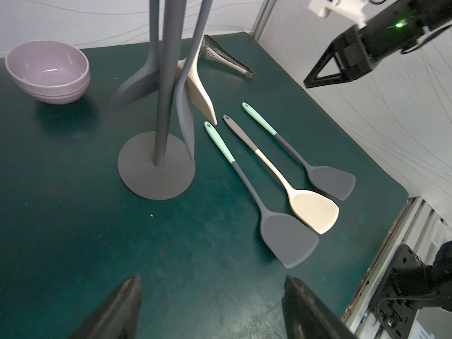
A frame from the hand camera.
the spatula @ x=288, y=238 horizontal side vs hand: right
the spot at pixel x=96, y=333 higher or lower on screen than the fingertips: lower
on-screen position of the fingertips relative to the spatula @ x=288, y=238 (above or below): below
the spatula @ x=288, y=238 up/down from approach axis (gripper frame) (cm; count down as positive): 16.6
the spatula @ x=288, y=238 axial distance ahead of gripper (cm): 20.9
